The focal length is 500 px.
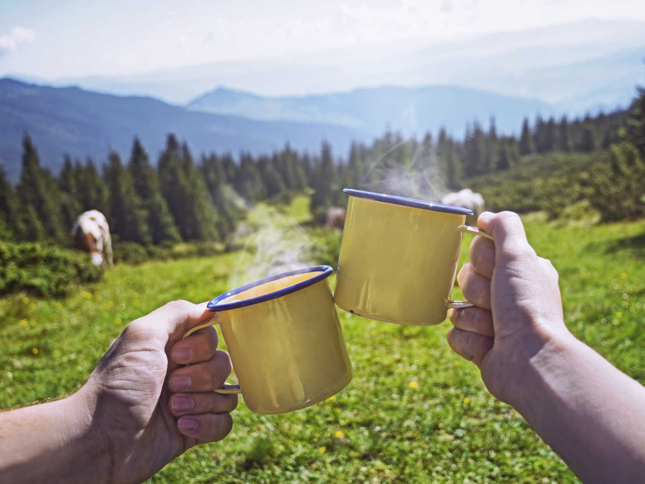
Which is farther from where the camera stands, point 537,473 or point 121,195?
point 121,195

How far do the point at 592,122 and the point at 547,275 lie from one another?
5008cm

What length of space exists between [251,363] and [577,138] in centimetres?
5008

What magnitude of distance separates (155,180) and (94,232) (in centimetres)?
1899

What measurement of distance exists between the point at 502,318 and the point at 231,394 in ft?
3.82

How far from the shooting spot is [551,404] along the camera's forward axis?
53.6 inches

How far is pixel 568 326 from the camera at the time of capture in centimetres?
502

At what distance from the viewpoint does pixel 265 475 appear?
10.2ft

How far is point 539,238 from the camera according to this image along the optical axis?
11.6 meters

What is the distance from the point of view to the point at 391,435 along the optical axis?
137 inches

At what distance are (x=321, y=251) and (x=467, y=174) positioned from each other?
3597 cm

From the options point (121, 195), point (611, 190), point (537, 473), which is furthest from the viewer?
point (121, 195)

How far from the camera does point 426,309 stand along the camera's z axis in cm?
175

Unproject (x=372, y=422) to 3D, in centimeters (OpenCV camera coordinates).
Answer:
(37, 133, 364)

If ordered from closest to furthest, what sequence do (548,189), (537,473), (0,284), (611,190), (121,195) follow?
(537,473), (0,284), (611,190), (548,189), (121,195)

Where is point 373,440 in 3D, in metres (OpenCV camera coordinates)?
(0.35, 1.37, 3.40)

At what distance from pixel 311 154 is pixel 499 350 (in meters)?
46.5

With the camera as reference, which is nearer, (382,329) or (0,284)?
(382,329)

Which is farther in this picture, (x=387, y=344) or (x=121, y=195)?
(x=121, y=195)

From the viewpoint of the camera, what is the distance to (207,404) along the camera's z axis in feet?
6.40

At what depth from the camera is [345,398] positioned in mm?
3985

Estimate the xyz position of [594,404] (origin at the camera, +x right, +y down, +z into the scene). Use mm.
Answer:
(701, 417, 1256)

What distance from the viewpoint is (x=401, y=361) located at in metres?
4.66
